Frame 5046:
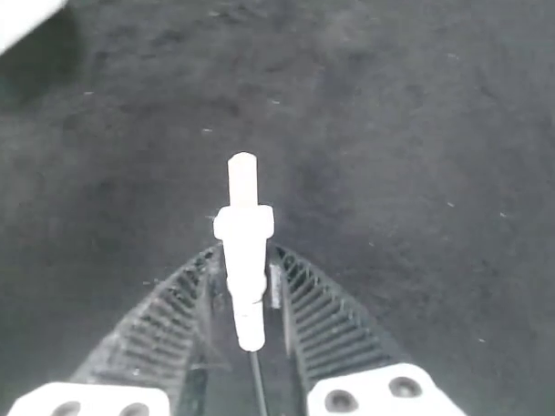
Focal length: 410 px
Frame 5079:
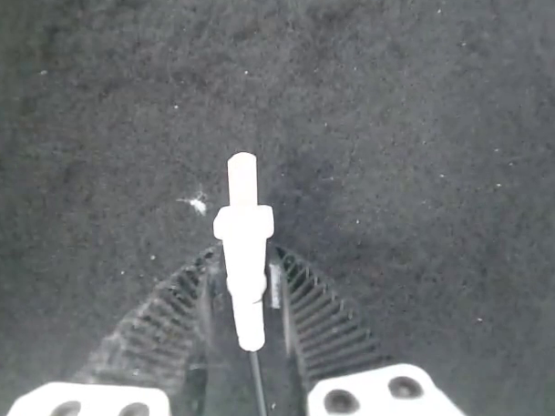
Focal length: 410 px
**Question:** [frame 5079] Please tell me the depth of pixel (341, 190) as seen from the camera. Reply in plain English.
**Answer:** 13.9 cm.

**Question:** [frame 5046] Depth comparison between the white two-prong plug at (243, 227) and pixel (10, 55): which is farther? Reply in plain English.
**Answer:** It would be pixel (10, 55).

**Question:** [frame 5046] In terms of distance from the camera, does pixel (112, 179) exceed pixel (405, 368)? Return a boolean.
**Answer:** True

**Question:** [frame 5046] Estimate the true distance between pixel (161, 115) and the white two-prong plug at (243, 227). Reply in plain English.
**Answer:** Around 5.6 cm, point to point.

